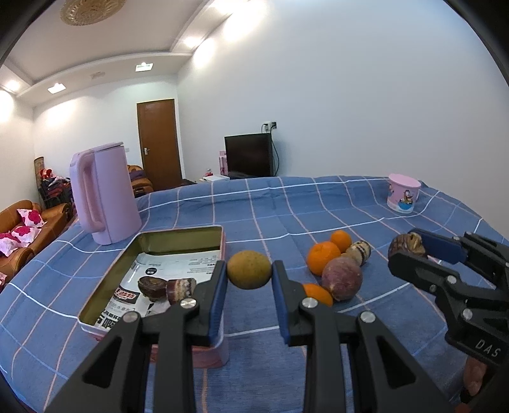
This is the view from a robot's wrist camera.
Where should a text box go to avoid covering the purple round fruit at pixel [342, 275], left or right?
left

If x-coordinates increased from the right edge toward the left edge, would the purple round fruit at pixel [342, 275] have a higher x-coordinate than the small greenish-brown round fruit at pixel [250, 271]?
no

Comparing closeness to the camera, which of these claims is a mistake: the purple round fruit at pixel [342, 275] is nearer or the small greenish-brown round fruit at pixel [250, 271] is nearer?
the purple round fruit is nearer

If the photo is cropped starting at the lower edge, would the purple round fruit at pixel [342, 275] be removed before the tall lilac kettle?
yes

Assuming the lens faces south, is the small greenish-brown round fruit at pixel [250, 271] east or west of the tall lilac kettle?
west

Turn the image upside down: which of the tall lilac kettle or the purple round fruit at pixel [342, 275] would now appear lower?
the tall lilac kettle

